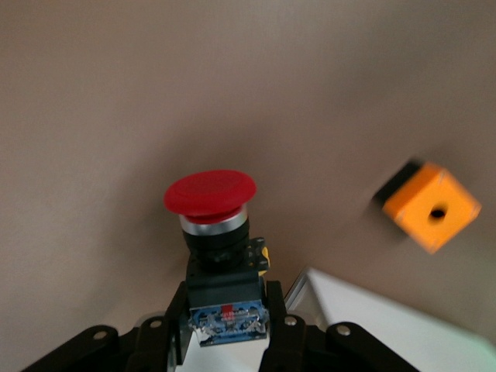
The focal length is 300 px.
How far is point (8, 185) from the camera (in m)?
0.38
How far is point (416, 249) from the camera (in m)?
0.44
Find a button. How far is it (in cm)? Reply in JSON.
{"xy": [215, 232], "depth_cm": 12.2}
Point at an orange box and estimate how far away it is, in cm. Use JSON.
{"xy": [431, 206], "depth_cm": 34.4}
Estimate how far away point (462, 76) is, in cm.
35.6
